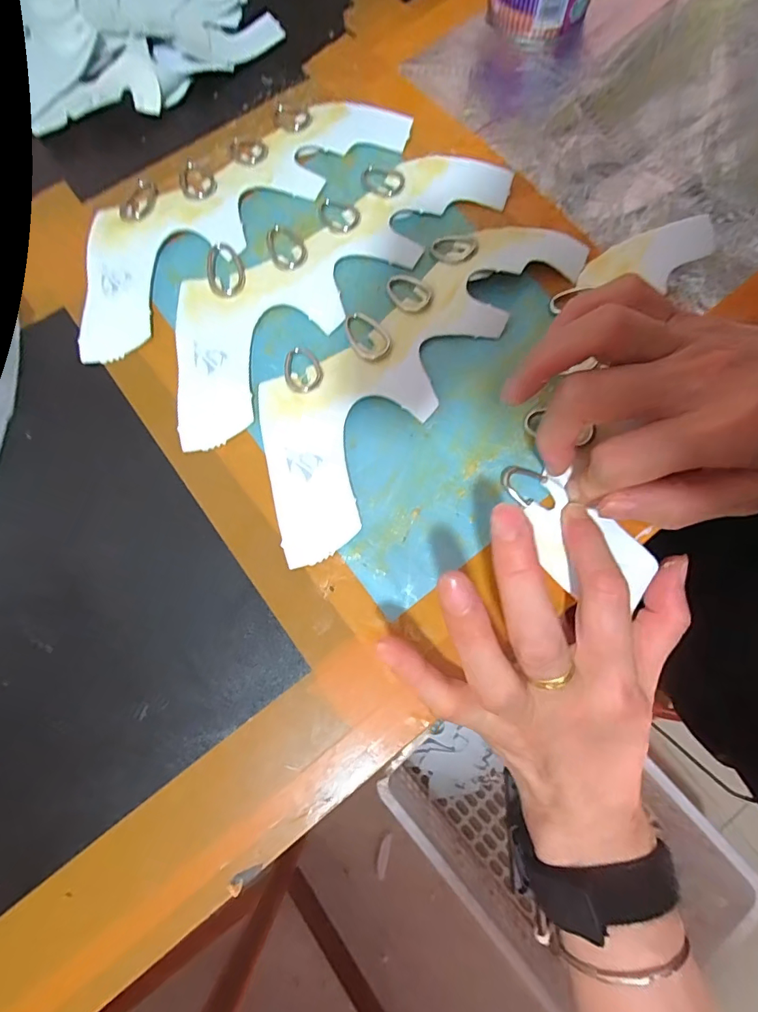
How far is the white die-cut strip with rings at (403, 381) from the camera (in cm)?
24.8
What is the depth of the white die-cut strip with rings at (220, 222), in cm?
27.7
